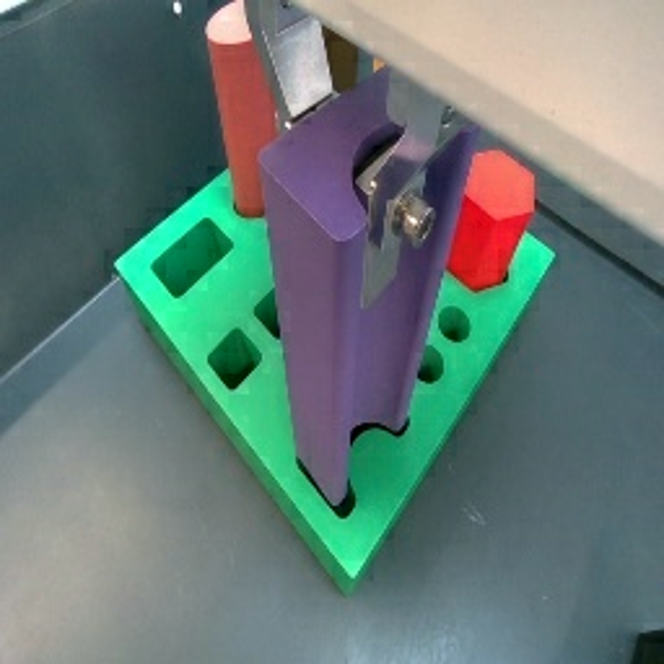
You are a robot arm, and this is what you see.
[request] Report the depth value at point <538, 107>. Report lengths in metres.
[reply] 0.062
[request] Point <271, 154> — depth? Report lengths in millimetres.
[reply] 125
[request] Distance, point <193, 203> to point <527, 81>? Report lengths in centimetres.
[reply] 28.9
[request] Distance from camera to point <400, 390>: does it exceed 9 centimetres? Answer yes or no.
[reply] Yes
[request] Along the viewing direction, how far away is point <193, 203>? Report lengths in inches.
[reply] 12.4
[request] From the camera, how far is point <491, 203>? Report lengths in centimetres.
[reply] 24.6
